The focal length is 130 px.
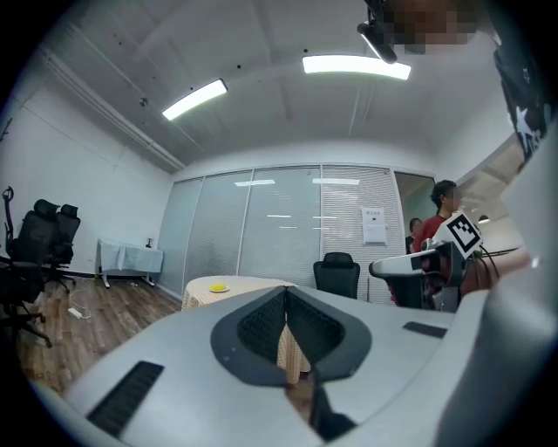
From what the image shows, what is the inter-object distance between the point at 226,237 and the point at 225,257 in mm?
303

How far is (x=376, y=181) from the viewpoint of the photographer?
163.9 cm

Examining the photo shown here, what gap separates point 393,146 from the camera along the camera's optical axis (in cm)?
170.0

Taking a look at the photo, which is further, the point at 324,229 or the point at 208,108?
the point at 208,108

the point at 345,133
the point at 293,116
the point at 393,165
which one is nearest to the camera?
the point at 393,165

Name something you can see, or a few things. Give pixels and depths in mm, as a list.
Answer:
- small yellow plate (218,288): 821 mm

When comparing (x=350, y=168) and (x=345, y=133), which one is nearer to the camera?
(x=350, y=168)

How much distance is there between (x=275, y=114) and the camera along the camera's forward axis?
2.18 meters

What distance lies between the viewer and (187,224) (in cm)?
215.5

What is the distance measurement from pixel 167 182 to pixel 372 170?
4.23 m

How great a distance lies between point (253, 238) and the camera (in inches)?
71.57

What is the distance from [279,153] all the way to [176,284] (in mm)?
2993

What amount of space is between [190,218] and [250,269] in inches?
60.42

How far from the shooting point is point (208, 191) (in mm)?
2234

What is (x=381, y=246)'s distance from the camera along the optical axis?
143.0cm

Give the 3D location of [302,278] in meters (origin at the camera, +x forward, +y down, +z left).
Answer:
(1.552, 0.673, -0.249)

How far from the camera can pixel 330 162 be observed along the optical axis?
1835 millimetres

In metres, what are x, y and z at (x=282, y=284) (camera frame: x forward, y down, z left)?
(1.280, 0.620, -0.001)
